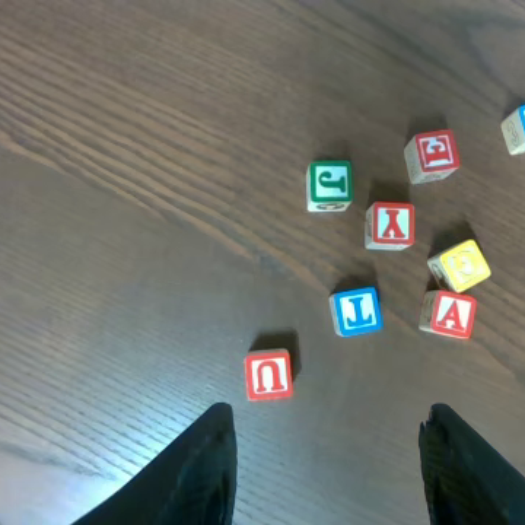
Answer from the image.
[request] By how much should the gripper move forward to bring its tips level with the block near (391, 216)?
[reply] 0.251 m
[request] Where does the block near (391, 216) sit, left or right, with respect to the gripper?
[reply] right
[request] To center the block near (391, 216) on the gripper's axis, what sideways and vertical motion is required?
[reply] right 0.047 m, down 0.048 m
